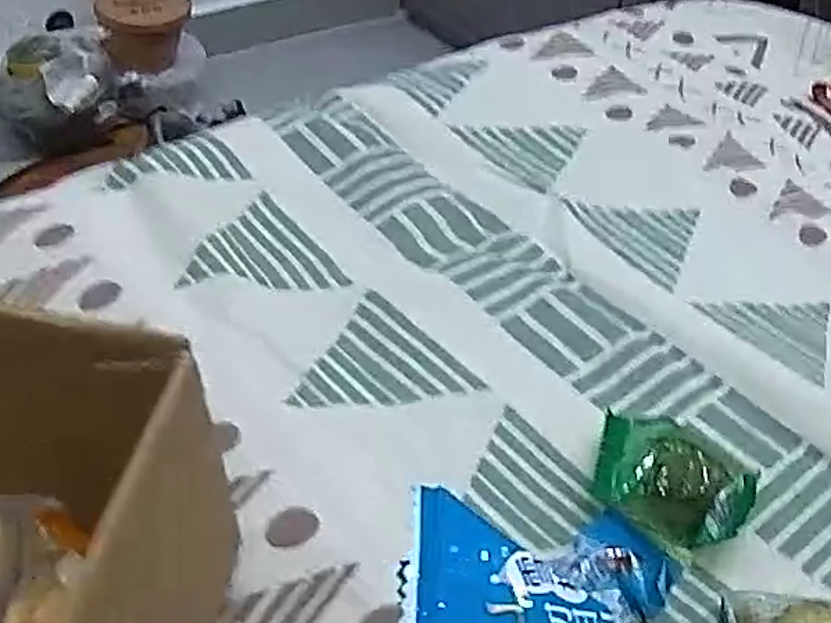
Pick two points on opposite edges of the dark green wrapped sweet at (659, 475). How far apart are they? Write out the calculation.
Real span ≈ 5.8 cm
Edge pixels: (602, 438), (741, 528)
Apparent span = √((741 - 602)² + (528 - 438)²) = 166 px
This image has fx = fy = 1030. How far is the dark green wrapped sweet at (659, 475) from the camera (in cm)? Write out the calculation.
Distance = focal length · real span / apparent span = 1030 · 5.8 / 166 = 36.0 cm
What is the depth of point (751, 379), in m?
0.426
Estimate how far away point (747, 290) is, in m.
0.478
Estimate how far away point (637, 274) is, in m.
0.468
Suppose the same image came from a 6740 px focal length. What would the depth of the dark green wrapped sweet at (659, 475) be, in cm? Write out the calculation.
Distance = focal length · real span / apparent span = 6740 · 5.8 / 166 = 235.5 cm
